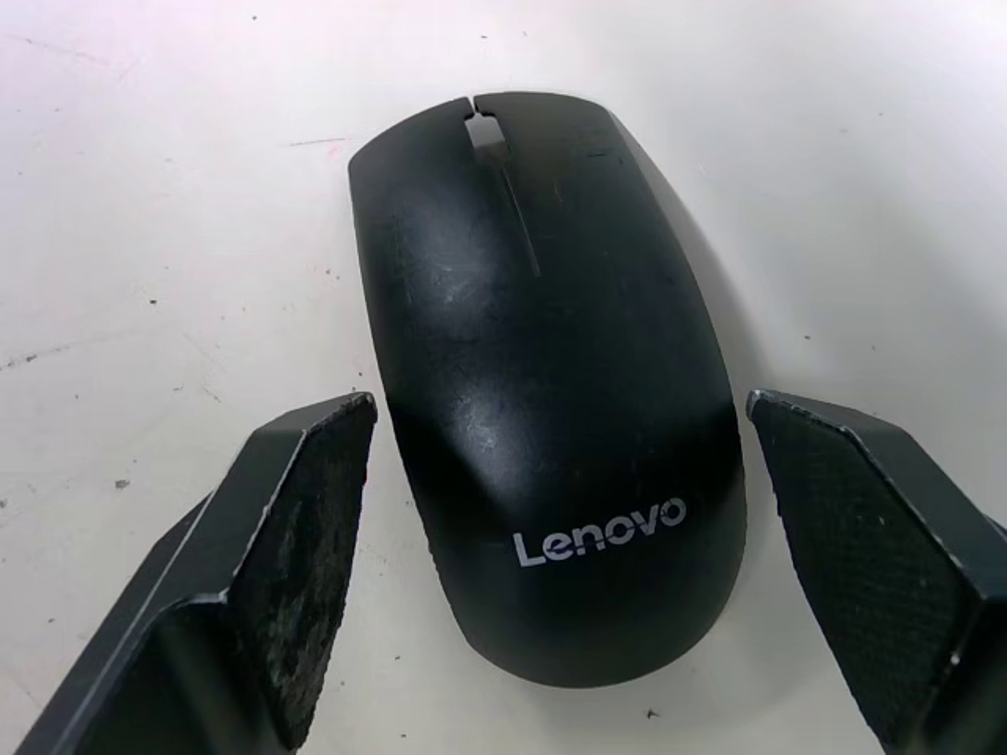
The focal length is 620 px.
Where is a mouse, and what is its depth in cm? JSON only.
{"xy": [551, 362], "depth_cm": 9.4}
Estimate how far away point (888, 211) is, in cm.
13.0
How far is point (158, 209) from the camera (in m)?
0.131
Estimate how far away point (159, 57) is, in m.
0.142
